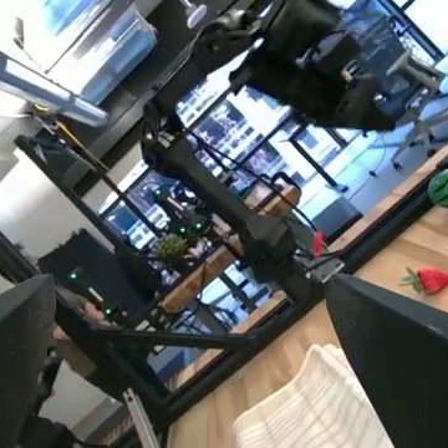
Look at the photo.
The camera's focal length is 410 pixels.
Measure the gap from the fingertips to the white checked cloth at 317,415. roughly 42.6 centimetres
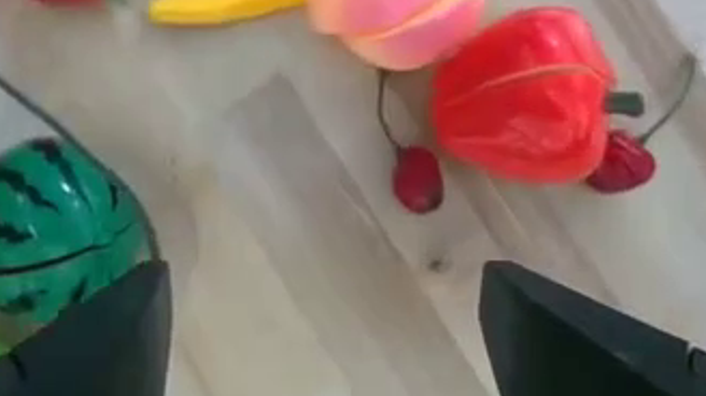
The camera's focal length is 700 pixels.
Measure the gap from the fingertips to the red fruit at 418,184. roughly 14.9 centimetres
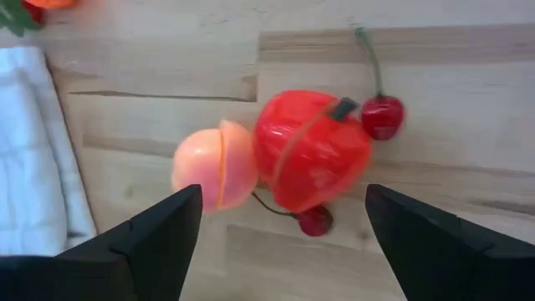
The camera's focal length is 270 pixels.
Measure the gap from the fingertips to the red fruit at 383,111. roughly 6.9 centimetres
